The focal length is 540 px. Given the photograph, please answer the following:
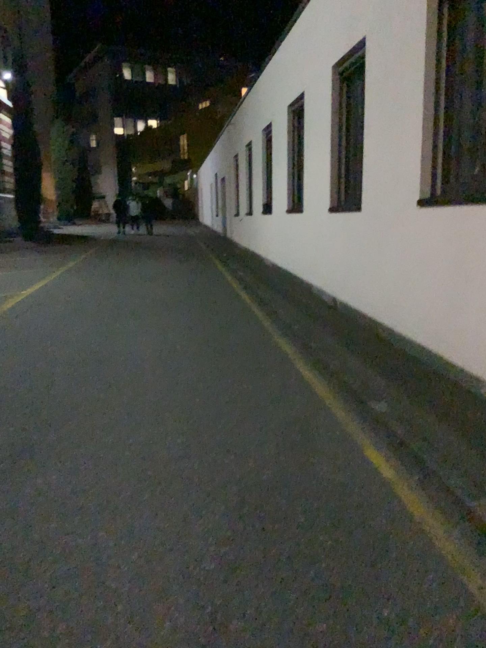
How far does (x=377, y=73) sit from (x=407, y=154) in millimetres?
930

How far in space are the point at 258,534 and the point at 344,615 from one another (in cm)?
54

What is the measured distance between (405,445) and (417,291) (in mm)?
1670

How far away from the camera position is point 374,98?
4.99 meters

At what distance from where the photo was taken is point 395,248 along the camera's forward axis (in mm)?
4863

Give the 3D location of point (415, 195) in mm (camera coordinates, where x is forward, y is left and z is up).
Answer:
(4527, -1454, 1024)

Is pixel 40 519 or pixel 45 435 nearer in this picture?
pixel 40 519

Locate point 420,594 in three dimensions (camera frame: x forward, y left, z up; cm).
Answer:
(199, -66, -103)

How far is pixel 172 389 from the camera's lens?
406cm

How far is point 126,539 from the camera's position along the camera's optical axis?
226 cm

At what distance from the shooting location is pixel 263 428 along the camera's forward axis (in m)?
3.43

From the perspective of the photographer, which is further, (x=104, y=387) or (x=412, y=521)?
(x=104, y=387)

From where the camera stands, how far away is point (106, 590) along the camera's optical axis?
1965 millimetres

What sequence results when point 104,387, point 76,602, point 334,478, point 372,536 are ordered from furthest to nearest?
point 104,387 → point 334,478 → point 372,536 → point 76,602

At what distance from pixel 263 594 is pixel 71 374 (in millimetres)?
2850

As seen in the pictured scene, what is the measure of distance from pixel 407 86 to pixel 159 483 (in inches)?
145

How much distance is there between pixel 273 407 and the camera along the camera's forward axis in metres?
3.78

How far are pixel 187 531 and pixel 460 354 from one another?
2.45 meters

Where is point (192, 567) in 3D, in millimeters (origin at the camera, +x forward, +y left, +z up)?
(2096, 193, -972)

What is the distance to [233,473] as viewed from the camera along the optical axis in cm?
284

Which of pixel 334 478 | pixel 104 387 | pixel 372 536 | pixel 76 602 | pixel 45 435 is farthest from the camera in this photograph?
pixel 104 387

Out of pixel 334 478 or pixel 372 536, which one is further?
pixel 334 478

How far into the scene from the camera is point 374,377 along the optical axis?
14.2 ft
